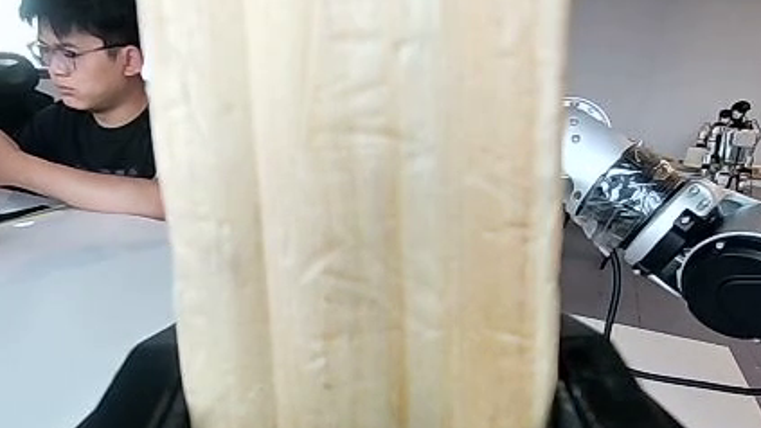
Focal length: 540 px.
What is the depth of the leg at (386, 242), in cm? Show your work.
True size ≈ 4.3 cm
Opposite edges: (171, 242), (560, 242)
Size in pixels = 560 - 171 = 389 px
Depth = focal length * true size / size in pixels = 540 * 4.3 / 389 = 6.0 cm
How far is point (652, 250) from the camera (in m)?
0.338
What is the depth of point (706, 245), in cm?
32.3
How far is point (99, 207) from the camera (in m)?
1.000
